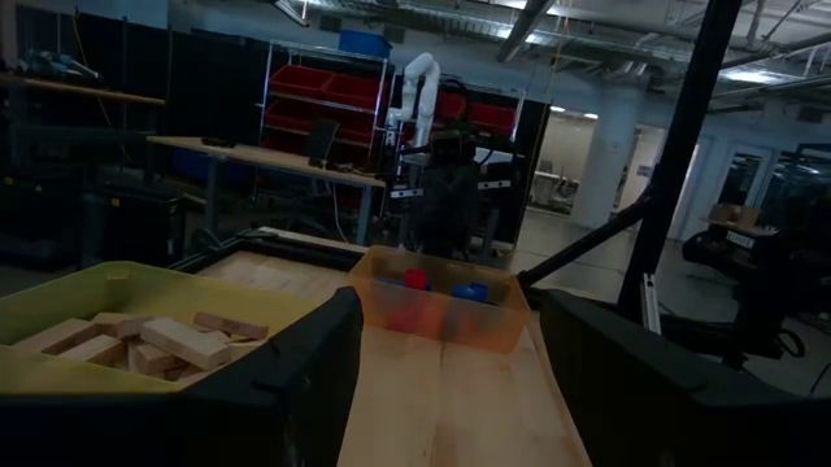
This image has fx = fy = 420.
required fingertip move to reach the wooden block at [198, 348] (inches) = 7.9 to the left, 6.1 down and 8.1 forward
